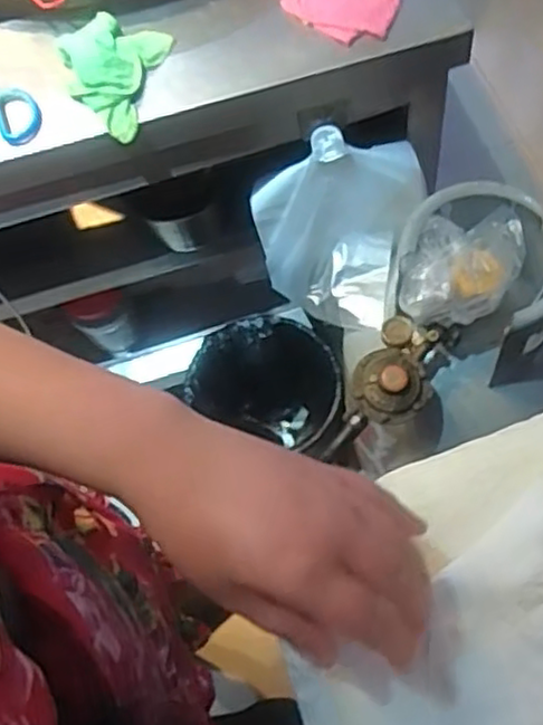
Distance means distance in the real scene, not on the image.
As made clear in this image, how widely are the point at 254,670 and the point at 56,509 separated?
2.902ft

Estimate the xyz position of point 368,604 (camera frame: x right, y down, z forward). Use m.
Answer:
(0.042, 0.104, 0.325)

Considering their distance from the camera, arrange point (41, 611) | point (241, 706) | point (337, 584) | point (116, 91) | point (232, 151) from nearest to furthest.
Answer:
point (337, 584), point (41, 611), point (116, 91), point (232, 151), point (241, 706)

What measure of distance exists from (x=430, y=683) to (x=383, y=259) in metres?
0.623

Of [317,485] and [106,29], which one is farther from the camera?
[106,29]

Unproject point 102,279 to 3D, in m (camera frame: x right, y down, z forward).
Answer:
(-0.240, -0.120, 1.094)

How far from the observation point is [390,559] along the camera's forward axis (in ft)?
1.102

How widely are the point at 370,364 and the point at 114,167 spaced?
0.350 m

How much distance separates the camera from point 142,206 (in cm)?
101.0

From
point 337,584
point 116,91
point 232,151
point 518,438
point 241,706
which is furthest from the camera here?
point 241,706

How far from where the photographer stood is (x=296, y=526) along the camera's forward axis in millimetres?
324

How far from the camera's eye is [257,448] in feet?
1.167

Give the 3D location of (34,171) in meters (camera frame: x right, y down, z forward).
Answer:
(-0.245, -0.199, 0.792)

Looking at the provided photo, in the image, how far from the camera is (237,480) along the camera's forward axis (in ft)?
1.117

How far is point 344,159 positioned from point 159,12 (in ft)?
0.871

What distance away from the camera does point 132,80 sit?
771 millimetres

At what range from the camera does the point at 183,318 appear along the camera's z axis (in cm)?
138.8

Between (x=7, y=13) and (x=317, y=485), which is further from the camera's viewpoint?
(x=7, y=13)

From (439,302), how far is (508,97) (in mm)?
1571

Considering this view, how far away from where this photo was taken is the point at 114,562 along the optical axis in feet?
1.946

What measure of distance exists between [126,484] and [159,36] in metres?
0.617

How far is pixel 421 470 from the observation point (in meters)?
0.479

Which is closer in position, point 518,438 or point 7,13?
point 518,438
